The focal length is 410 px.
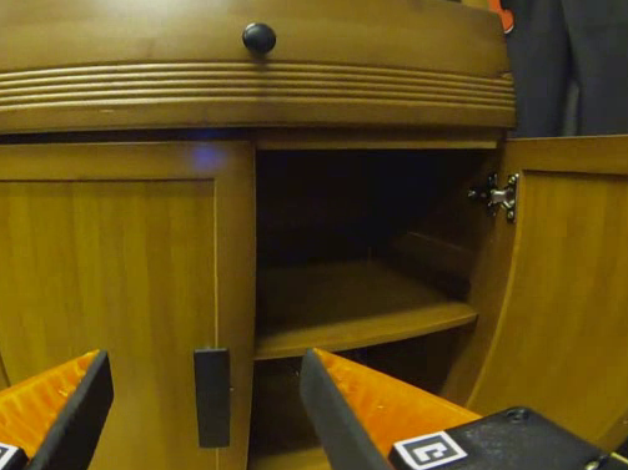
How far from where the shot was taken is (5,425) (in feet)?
0.24

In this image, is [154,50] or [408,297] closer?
[154,50]

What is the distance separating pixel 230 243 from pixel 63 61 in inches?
8.40

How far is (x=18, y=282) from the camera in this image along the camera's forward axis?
0.877 ft

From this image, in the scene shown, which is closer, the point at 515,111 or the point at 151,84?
the point at 151,84

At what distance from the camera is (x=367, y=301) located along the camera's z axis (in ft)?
1.56

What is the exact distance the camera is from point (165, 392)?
0.34 m

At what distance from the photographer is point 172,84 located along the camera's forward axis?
261 millimetres

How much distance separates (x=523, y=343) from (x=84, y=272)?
41.2 centimetres

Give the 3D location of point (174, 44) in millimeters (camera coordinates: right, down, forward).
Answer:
(-100, -163, 254)

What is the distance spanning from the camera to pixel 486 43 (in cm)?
34.1

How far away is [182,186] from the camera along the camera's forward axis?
289 mm

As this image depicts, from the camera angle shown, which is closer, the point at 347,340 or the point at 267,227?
the point at 347,340

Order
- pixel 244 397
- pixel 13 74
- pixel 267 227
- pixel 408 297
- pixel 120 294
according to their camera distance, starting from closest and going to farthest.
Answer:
pixel 13 74
pixel 120 294
pixel 244 397
pixel 408 297
pixel 267 227

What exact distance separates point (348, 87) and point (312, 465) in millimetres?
538

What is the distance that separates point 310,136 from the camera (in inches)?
12.40

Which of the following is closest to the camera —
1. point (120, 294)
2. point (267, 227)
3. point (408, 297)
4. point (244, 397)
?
point (120, 294)

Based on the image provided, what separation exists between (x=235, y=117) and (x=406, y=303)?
0.31 m

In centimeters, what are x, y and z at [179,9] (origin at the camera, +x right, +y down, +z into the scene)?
(-9.5, -19.7, 24.7)

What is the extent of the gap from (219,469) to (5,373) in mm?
276

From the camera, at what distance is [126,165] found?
0.883ft

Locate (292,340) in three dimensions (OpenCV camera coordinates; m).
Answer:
(-0.016, 0.116, 0.375)

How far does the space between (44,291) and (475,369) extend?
0.46 meters
